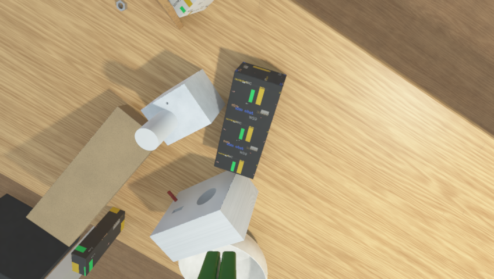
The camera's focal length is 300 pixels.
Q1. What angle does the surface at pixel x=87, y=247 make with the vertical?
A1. Roughly 0 degrees.

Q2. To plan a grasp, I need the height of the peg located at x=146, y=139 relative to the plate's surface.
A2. Roughly 58 millimeters.

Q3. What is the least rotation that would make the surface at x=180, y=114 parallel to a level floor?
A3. Roughly 0 degrees.

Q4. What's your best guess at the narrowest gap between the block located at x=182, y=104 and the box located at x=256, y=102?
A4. Roughly 12 millimeters.

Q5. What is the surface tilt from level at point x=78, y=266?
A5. Roughly 0 degrees.

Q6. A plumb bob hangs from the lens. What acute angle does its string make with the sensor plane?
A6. Roughly 58 degrees.

